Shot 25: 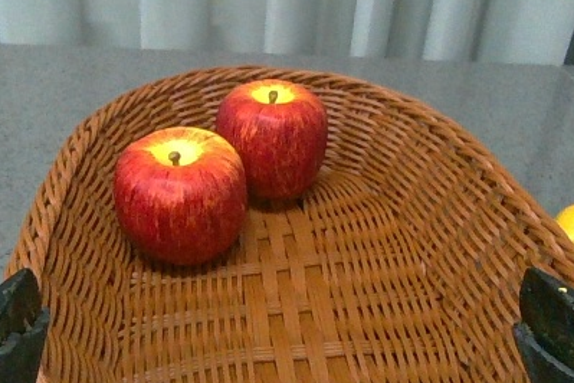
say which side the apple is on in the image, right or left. left
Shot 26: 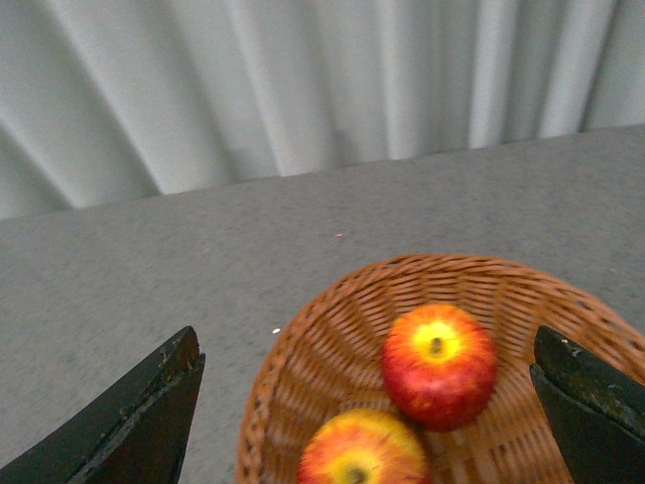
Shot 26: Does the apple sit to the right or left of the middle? right
